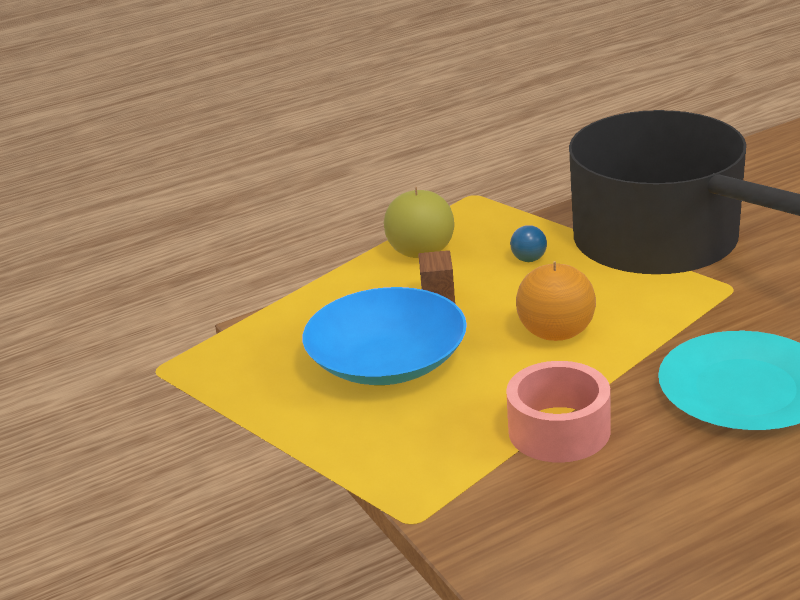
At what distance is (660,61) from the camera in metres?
3.665

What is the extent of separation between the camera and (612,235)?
1490 millimetres

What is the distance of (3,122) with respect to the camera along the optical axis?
12.124ft

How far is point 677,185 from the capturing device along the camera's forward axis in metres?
1.433

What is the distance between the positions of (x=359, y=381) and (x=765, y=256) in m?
0.513

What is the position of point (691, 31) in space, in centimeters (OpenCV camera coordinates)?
(84.7, -78.0, 384.0)

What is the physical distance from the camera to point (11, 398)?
2.505m

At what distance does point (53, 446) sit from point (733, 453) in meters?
1.480

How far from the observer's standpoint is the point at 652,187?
4.711ft

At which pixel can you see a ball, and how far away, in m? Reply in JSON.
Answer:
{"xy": [528, 243], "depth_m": 1.515}

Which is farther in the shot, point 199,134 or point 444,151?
point 199,134

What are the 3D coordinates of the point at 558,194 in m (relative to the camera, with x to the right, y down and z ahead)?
(0.363, -0.242, 3.031)

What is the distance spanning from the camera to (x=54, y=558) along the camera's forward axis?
2103 mm

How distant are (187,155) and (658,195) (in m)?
2.139

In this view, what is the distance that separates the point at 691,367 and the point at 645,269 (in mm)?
202

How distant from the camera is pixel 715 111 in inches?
131.82

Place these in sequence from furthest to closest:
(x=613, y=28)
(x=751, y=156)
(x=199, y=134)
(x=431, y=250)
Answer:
1. (x=613, y=28)
2. (x=199, y=134)
3. (x=751, y=156)
4. (x=431, y=250)

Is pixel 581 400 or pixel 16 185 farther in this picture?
pixel 16 185
